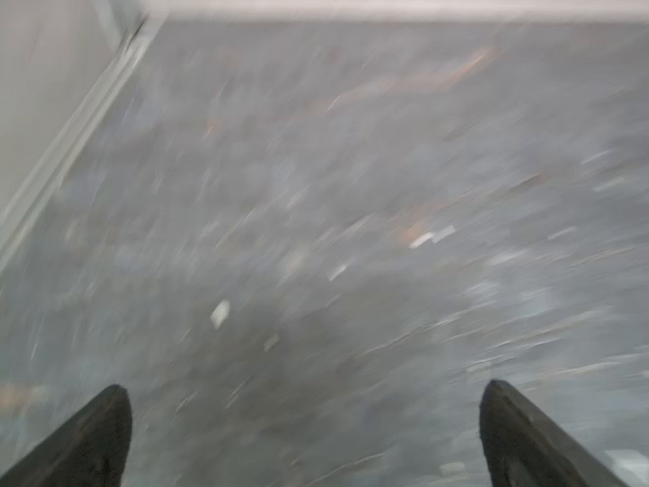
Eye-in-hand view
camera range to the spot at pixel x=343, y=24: 37 centimetres
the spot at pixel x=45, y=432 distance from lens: 19 centimetres
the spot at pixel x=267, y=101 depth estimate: 31 centimetres
